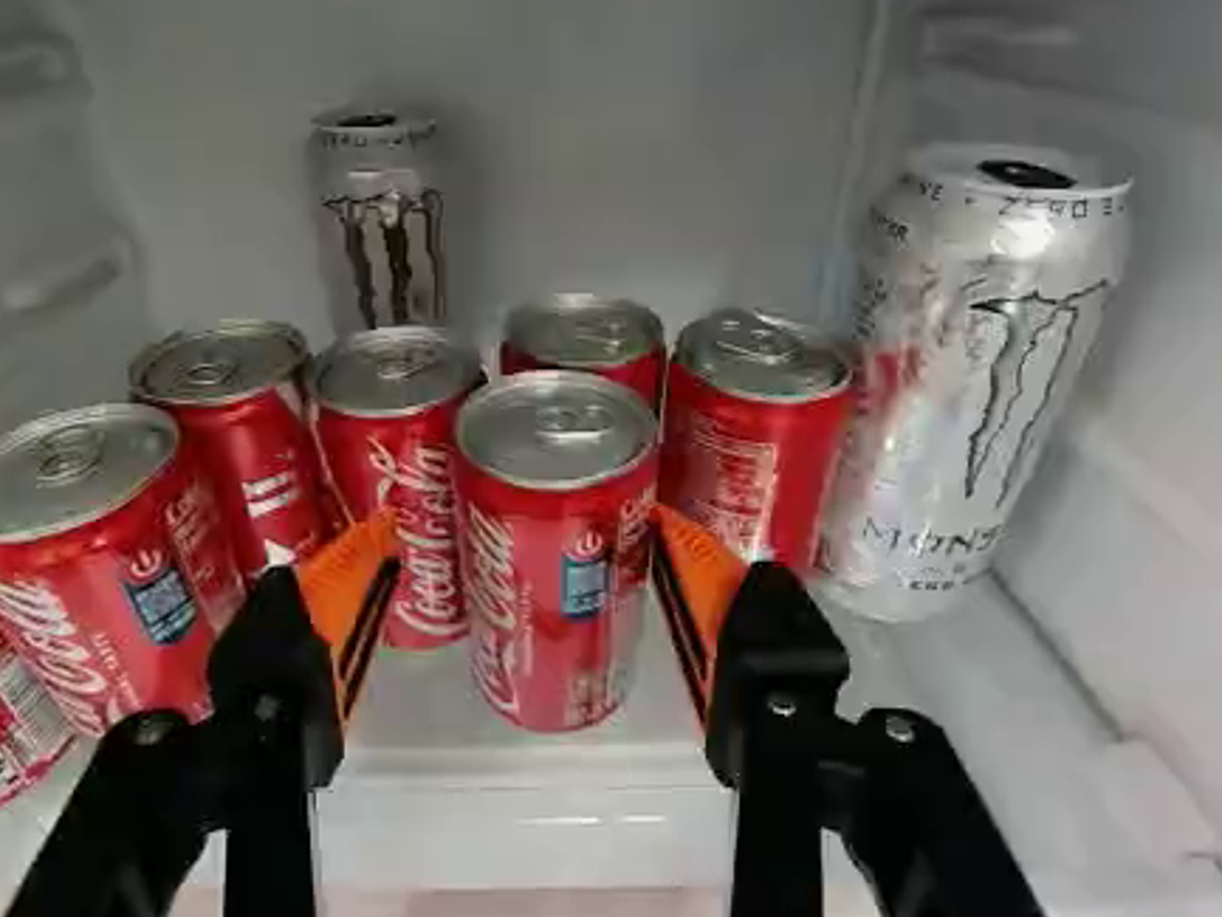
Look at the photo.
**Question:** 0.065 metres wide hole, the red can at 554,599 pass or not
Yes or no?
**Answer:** Yes

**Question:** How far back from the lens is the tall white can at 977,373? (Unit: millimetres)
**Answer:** 189 millimetres

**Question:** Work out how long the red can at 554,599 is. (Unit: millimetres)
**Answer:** 104 millimetres

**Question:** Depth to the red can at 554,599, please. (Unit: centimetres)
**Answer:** 17.7 centimetres

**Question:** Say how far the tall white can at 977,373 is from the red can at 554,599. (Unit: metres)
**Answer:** 0.134 metres

